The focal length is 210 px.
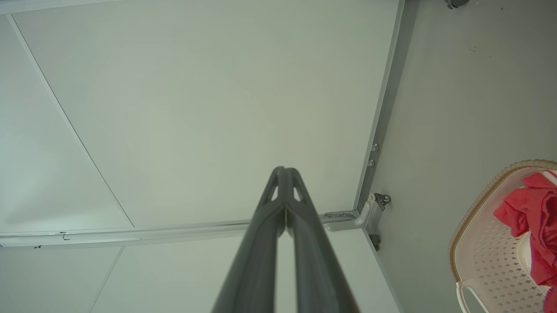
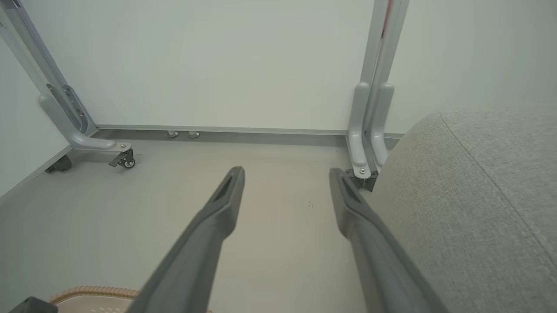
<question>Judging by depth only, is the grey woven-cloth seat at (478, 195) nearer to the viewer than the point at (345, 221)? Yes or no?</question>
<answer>no</answer>
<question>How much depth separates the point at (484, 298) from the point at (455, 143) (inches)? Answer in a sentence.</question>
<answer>I'd say 3.4 inches.</answer>
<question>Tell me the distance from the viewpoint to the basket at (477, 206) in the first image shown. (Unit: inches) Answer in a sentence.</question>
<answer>The depth is 14.3 inches.</answer>
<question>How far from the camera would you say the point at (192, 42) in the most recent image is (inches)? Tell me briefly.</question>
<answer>22.6 inches from the camera.</answer>
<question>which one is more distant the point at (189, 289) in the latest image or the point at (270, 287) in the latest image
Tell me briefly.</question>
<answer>The point at (270, 287) in the latest image, by depth.</answer>
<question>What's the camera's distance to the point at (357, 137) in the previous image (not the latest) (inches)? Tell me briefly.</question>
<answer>Close to 35.2 inches.</answer>
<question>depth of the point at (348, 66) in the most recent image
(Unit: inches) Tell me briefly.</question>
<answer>Roughly 22.6 inches from the viewpoint.</answer>
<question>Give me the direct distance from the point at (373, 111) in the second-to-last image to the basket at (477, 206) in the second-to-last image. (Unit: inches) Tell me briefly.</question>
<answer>About 21.3 inches.</answer>
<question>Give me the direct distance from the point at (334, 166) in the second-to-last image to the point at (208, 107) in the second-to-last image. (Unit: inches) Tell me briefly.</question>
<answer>Estimated: 23.3 inches.</answer>
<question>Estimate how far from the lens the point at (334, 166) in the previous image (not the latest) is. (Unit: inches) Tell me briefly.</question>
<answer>Estimated at 38.1 inches.</answer>
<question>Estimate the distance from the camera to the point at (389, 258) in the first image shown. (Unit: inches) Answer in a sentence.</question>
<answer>The camera is 37.7 inches from the point at (389, 258) in the first image shown.</answer>
